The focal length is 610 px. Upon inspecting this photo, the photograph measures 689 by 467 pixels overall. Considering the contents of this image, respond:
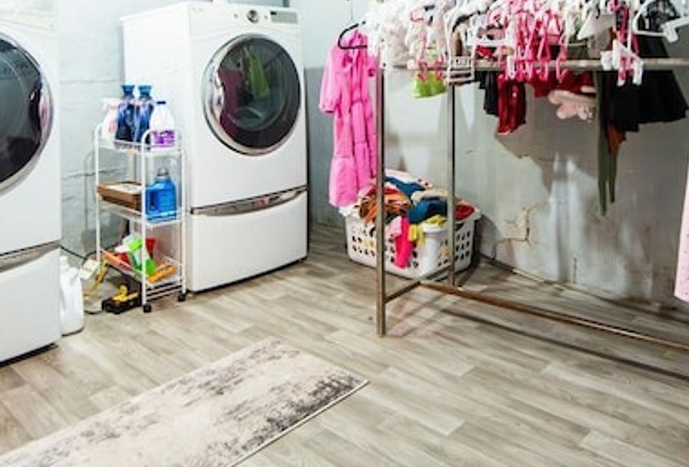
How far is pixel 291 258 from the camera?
3.75 meters

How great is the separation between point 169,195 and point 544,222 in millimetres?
2046

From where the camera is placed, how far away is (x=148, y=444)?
6.57 feet

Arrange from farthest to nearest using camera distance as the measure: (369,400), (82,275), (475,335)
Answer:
(82,275) > (475,335) > (369,400)

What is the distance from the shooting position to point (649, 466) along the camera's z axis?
1919 millimetres

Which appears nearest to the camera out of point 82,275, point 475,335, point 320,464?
point 320,464

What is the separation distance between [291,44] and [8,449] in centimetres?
247

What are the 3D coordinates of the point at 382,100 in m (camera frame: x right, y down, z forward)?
(0.16, -0.58, 2.64)

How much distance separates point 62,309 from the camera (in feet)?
9.11

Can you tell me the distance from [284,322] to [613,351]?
146cm

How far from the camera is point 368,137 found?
3.30m

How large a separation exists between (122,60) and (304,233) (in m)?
1.55

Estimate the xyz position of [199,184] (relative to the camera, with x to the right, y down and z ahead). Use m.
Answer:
(-0.76, -0.26, 3.15)

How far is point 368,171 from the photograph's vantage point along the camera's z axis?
3335mm

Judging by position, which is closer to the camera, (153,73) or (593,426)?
(593,426)

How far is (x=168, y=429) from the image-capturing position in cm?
209

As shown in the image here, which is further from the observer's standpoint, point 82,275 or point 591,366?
point 82,275

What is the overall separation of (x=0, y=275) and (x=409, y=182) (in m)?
2.27

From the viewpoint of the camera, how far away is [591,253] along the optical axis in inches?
130

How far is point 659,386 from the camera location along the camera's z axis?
7.81ft

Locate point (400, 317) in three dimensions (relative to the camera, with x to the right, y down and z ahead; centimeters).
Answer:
(27, 40, 303)

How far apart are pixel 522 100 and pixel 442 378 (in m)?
1.41

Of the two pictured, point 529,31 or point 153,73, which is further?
point 153,73
